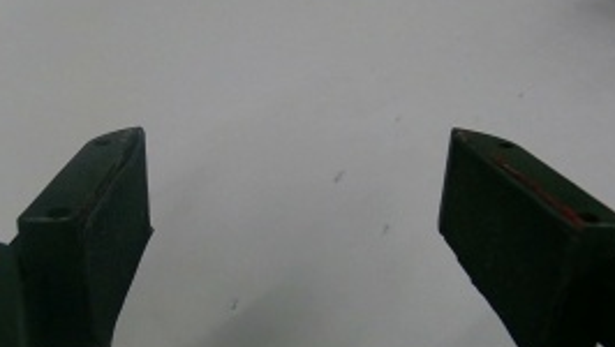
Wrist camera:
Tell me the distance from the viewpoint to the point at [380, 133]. The point at [380, 133] sits about 0.180 m away.
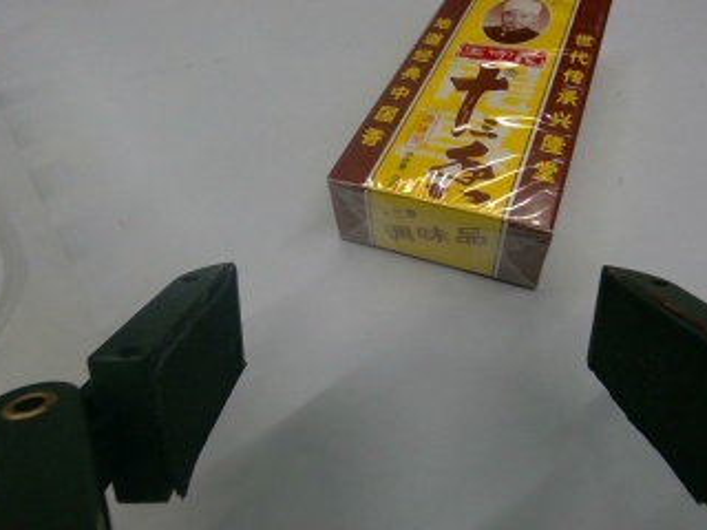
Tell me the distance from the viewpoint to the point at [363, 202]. The point at [363, 202] sits about 0.132 m away.
